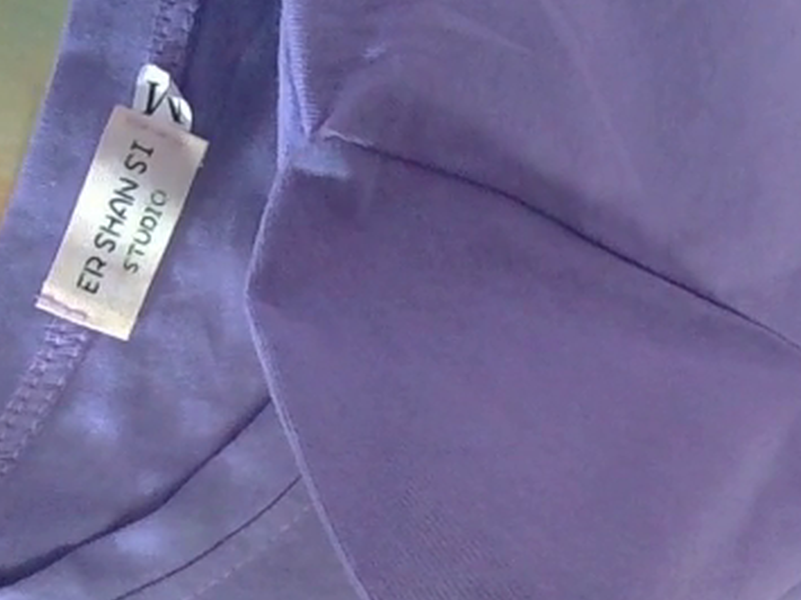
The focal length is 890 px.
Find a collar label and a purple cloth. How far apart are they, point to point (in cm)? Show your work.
Collar label: at (122, 228), depth ~ 16.1 cm
Purple cloth: at (569, 334), depth ~ 17.7 cm
Offset across the image ~ 8.4 cm
Depth offset = 17.7 - 16.1 = 1.6 cm
Distance = sqrt(offset across the image**2 + depth offset**2) = sqrt(8.4**2 + 1.6**2) = 8.6 cm
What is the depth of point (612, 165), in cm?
19.2
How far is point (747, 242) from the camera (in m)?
0.216
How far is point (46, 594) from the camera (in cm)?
17.0
